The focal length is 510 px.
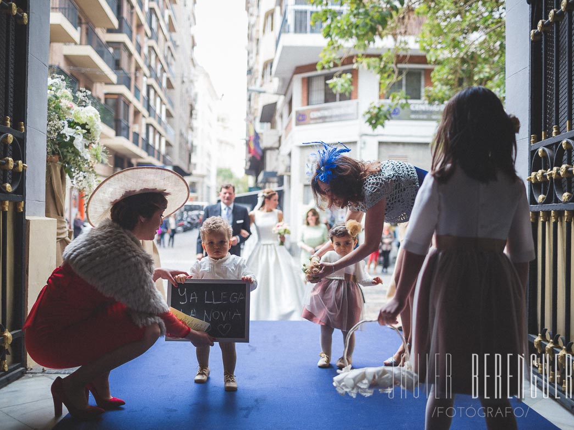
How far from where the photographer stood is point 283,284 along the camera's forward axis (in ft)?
25.9

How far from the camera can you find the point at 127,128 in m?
29.2

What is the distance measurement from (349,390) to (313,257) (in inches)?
75.2

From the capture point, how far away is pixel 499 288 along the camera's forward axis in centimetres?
237

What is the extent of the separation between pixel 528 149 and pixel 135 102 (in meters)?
30.4

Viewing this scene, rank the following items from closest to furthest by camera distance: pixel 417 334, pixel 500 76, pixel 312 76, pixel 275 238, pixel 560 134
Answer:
pixel 417 334, pixel 560 134, pixel 275 238, pixel 500 76, pixel 312 76

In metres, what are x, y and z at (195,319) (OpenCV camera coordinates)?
(-0.67, 0.76, 3.72)

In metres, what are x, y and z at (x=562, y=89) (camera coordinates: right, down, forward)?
(2.11, -0.96, 3.99)

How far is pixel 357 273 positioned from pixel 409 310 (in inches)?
38.9

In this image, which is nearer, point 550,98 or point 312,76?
point 550,98

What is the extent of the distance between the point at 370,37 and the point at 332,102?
42.0 ft

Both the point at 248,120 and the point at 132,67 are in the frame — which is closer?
the point at 132,67

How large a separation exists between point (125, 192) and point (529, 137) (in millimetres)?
3276

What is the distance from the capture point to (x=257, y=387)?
13.4 feet

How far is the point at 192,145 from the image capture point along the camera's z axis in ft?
260

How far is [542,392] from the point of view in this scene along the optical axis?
3.77 meters

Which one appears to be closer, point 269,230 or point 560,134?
point 560,134

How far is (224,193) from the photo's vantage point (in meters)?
7.92

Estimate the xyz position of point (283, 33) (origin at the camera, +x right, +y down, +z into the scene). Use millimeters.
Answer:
(-153, -7096, 20079)

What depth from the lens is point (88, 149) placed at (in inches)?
224

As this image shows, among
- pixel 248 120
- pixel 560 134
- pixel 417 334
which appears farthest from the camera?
pixel 248 120

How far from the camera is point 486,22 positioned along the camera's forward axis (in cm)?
1012

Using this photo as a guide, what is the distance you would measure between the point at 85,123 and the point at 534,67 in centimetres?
444
